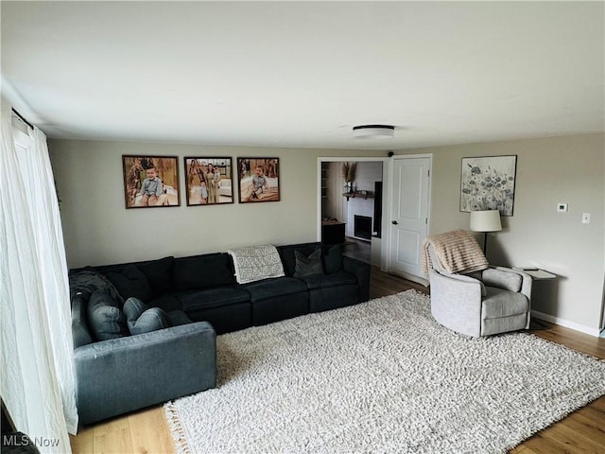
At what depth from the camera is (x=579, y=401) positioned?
274cm

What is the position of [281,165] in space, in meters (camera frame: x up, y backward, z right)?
(0.86, -5.18, -0.30)

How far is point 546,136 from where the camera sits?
400 cm

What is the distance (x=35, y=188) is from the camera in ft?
8.43

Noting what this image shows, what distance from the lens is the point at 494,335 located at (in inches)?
150

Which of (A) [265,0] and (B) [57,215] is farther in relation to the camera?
(B) [57,215]

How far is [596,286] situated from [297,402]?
11.2 feet

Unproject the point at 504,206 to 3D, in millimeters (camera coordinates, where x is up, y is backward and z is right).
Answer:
(252, -4535, 2501)

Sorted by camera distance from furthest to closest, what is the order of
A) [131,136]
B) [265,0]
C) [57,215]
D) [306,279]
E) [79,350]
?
[306,279] → [131,136] → [57,215] → [79,350] → [265,0]

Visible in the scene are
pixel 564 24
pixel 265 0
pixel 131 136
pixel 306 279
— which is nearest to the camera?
pixel 265 0

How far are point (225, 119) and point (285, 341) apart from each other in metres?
2.24

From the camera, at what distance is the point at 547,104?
2178mm

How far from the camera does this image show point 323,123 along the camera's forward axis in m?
2.86

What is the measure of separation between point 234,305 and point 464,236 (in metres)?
2.88

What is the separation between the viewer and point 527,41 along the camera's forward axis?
3.81ft

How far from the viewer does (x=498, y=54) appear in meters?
1.29

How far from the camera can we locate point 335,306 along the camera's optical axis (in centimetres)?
458

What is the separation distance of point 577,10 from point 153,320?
2.89m

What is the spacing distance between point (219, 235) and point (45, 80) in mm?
3352

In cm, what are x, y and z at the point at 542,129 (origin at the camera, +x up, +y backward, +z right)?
(90, -335, 219)

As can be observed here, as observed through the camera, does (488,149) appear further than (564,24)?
Yes

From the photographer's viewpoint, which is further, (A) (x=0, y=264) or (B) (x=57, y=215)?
(B) (x=57, y=215)

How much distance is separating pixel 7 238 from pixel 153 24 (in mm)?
1089
